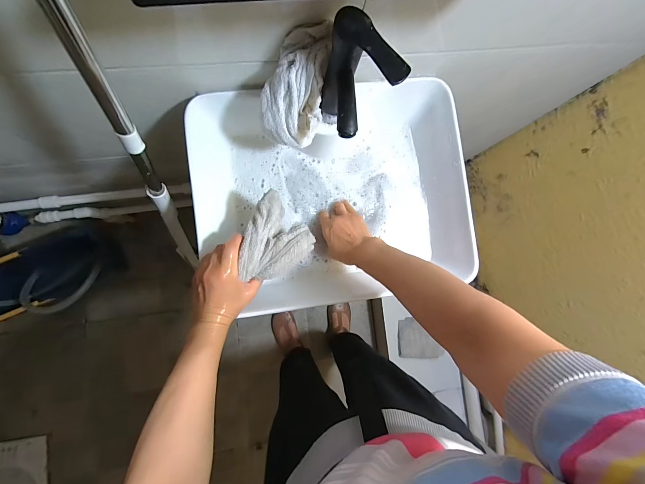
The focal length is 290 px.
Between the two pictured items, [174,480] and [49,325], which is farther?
[49,325]

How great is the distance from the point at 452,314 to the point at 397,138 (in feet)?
1.333

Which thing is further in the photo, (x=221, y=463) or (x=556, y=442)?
(x=221, y=463)

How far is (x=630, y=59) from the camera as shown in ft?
1.902

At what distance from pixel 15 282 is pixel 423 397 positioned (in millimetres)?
1337

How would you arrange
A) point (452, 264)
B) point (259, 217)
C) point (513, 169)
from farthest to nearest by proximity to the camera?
point (513, 169) → point (452, 264) → point (259, 217)

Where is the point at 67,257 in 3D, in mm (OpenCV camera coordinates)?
(-906, 54, 1038)

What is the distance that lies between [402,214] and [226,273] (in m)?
0.354

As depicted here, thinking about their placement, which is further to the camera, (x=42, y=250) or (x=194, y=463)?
(x=42, y=250)

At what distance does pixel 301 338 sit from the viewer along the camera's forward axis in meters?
1.259

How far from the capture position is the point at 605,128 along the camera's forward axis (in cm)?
62.4

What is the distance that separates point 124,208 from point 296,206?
794mm

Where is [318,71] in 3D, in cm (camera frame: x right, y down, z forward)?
(-0.5, -23.1, 39.5)

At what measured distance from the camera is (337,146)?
0.585 meters

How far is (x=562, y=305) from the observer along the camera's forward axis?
767 mm

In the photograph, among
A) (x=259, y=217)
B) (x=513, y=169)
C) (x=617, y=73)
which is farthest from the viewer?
(x=513, y=169)

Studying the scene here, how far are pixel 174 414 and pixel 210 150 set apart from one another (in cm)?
39.6

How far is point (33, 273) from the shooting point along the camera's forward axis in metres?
1.033

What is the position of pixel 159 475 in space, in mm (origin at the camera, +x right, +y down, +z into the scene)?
(-151, 218, 272)

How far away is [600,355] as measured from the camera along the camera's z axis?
27.15 inches

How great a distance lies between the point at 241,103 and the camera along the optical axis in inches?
20.64

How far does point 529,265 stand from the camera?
86.2cm

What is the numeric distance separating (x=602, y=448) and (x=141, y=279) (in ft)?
4.534
